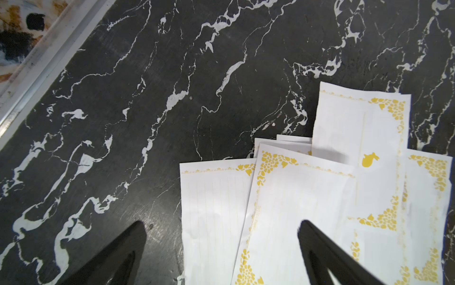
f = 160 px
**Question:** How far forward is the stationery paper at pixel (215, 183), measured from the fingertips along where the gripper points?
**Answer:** Around 0.070 meters forward.

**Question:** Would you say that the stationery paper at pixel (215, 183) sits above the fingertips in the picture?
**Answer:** Yes.

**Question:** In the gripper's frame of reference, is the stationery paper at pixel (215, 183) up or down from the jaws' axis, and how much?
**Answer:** In the tool frame, the vertical correction needed to align with the stationery paper at pixel (215, 183) is 0.029 meters down.

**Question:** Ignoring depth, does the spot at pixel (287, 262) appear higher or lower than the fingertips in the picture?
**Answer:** In the picture, the spot at pixel (287, 262) appears lower than the fingertips.

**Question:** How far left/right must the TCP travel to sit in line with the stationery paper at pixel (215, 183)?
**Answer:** For the stationery paper at pixel (215, 183): 0.007 meters left.

